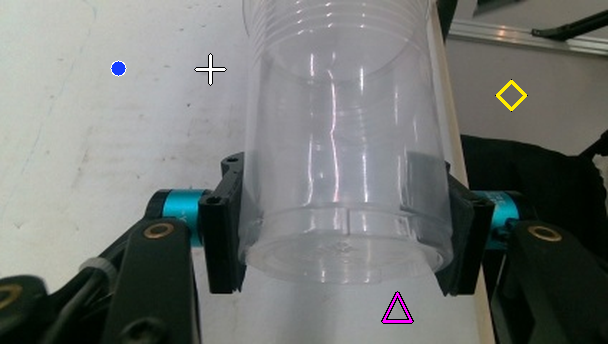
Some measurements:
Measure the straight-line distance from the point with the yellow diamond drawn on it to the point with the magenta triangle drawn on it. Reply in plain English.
Straight line: 962 mm.
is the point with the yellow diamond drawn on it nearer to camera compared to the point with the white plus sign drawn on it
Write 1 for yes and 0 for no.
0
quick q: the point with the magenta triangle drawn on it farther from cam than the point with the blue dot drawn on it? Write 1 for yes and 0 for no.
0
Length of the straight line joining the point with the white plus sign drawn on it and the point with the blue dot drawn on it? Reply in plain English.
I get 74 mm.
